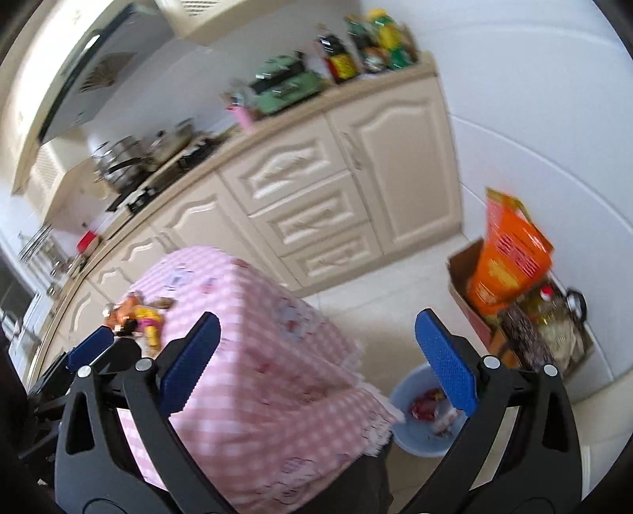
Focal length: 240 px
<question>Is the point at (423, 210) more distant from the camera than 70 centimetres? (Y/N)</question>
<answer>Y</answer>
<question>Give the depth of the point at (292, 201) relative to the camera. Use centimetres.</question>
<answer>Somewhere near 85.6 centimetres.</answer>
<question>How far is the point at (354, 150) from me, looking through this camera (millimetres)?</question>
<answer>Estimated at 760 millimetres.</answer>
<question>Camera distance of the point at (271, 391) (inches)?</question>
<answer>8.8 inches or so.</answer>
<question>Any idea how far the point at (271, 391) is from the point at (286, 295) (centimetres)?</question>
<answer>~16.7 centimetres</answer>
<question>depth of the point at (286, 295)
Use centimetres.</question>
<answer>I'd say 37.2 centimetres.</answer>
